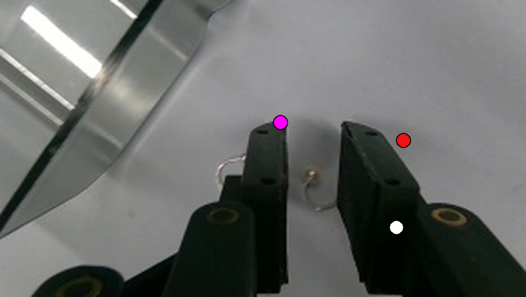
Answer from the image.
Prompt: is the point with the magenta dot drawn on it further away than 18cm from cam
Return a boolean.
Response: false

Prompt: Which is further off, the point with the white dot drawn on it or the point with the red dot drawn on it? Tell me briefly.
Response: My answer is the point with the red dot drawn on it.

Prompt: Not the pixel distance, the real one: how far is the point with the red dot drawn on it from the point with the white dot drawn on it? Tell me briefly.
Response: I'd say 4.5cm.

